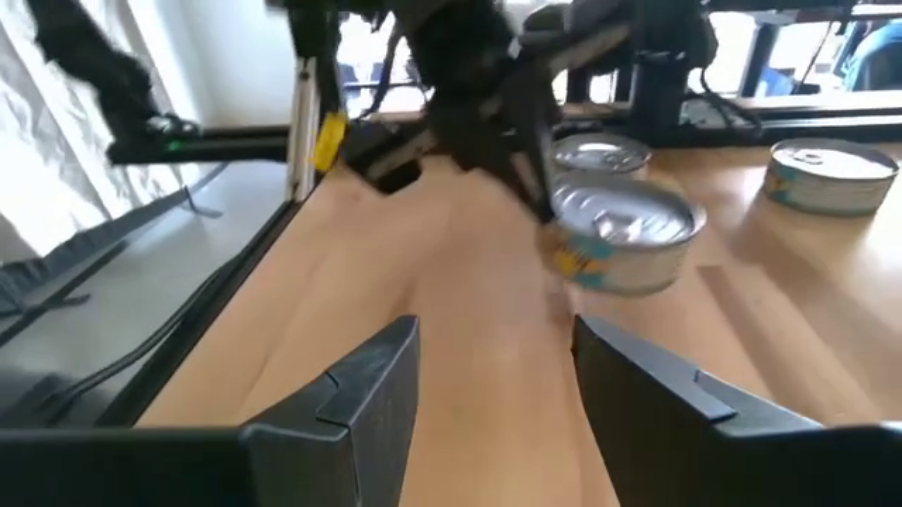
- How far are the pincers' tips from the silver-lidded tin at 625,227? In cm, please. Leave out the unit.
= 15.1
